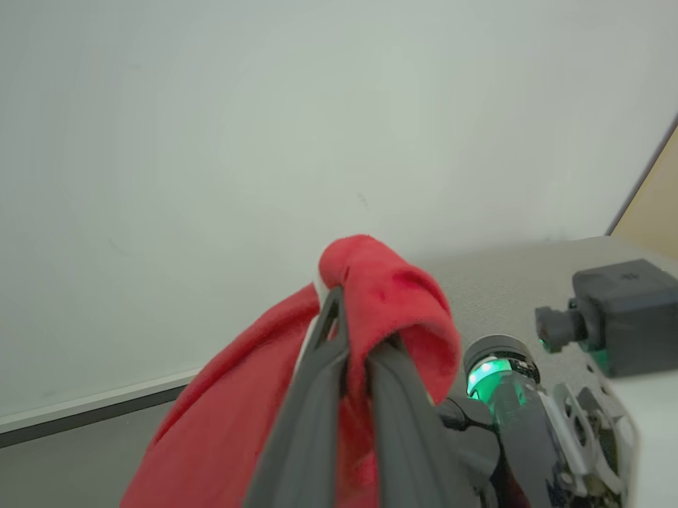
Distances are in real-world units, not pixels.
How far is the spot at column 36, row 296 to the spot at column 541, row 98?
Around 1083 millimetres.
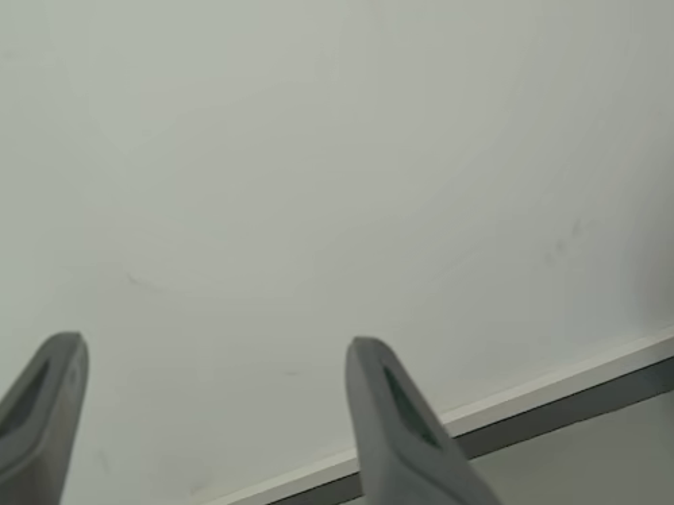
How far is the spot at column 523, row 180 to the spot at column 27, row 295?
Around 495 millimetres.
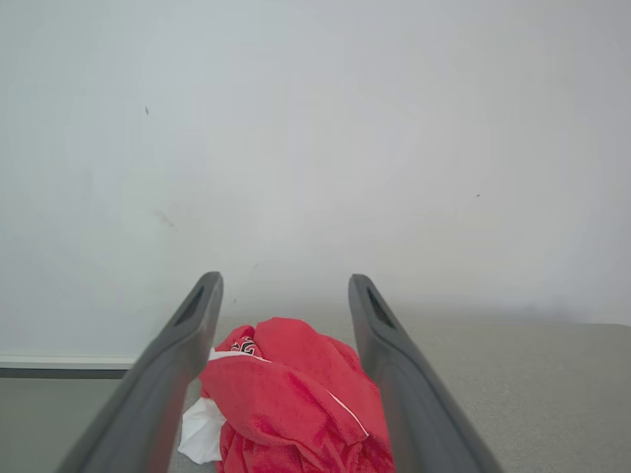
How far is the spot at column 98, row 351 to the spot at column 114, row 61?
Around 512 millimetres.
